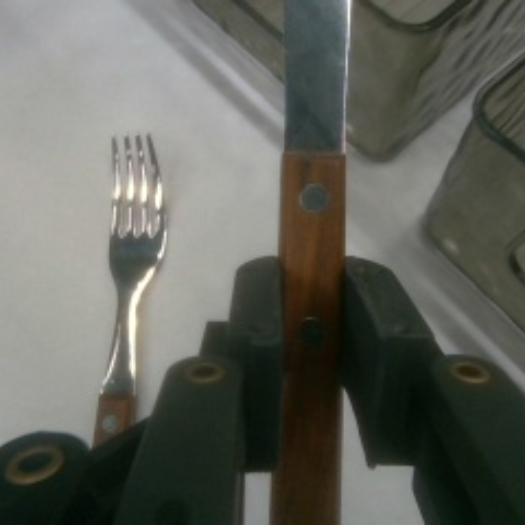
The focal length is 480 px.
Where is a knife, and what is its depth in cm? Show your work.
Location: (311, 213)
Edges: (280, 261), (341, 263)
Span in the image = sqrt((341 - 280)^2 + (263 - 261)^2) = 61 px
True span ≈ 1.1 cm
Depth = focal length * true span / span in the image = 480 * 1.1 / 61 = 8.7 cm
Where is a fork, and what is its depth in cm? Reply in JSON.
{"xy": [138, 208], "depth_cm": 20.8}
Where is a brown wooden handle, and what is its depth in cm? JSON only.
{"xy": [117, 414], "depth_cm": 17.4}
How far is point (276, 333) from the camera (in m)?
0.070
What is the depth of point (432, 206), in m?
0.181
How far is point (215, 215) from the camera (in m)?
0.205
